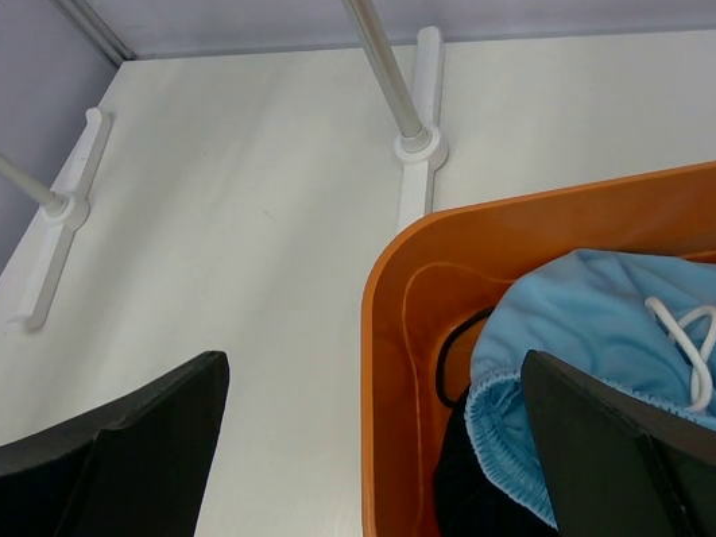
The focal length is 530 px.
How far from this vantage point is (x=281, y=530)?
0.473 m

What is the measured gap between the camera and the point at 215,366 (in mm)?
138

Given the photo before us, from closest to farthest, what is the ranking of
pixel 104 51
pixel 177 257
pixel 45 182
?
pixel 177 257 < pixel 45 182 < pixel 104 51

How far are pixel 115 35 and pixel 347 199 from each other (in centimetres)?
57.9

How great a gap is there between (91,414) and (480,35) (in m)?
0.712

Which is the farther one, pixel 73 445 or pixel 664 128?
pixel 664 128

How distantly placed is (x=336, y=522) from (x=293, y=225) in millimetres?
332

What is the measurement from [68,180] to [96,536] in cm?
82.8

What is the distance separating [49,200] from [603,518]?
808mm

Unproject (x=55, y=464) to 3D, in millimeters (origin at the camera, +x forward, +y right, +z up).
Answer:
(73, -42, -27)

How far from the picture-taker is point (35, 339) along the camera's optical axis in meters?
0.691

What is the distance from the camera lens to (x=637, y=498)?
0.081 meters

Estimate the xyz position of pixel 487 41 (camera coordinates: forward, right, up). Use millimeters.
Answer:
(672, 164, 287)

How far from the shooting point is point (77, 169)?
79.7 cm

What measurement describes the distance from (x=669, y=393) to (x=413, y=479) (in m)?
0.183

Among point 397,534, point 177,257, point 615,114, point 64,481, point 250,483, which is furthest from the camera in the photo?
point 177,257

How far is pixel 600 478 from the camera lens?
0.095 meters

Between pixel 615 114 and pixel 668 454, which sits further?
pixel 615 114

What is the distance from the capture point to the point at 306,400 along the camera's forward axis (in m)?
0.525

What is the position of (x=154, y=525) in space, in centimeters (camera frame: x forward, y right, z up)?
(10.1, -3.9, -5.0)

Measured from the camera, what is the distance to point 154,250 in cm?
69.3

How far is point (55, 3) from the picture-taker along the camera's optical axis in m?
0.845

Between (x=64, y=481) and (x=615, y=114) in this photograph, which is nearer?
(x=64, y=481)
